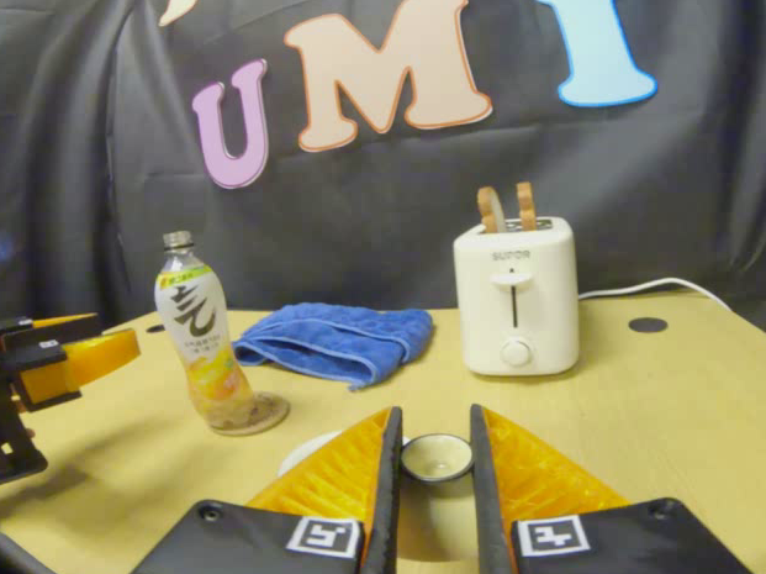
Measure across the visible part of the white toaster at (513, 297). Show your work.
Physical span ~ 12.8 cm
Opposite edges: (458, 302), (576, 293)
Apparent span = sqrt((576 - 458)**2 + (302 - 293)**2) = 118 px
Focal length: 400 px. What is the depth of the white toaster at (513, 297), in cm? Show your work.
Depth = focal length * physical span / apparent span = 400 * 12.8 / 118 = 43.4 cm
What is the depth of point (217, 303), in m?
0.320
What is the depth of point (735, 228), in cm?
52.2
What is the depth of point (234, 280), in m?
0.852
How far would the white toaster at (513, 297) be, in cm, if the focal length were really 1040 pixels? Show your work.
Depth = focal length * physical span / apparent span = 1040 * 12.8 / 118 = 112.8 cm
